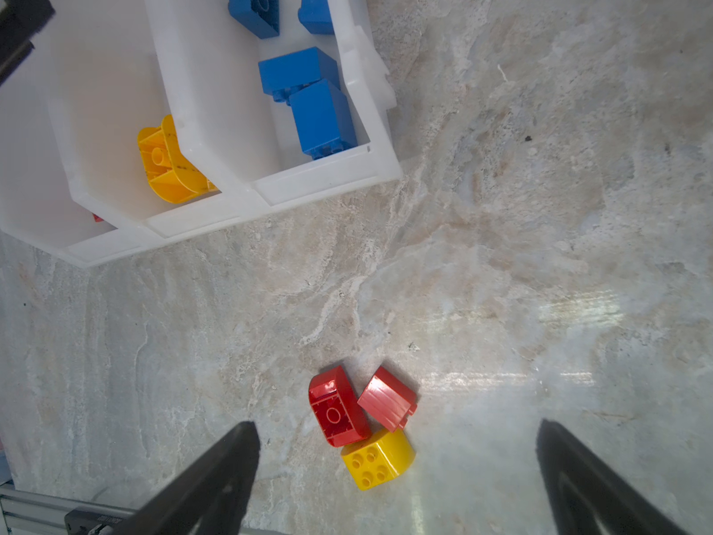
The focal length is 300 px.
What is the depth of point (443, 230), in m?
0.227
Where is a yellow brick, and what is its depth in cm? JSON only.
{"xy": [379, 458], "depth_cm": 24.7}
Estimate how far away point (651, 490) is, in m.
0.206
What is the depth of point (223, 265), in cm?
29.7
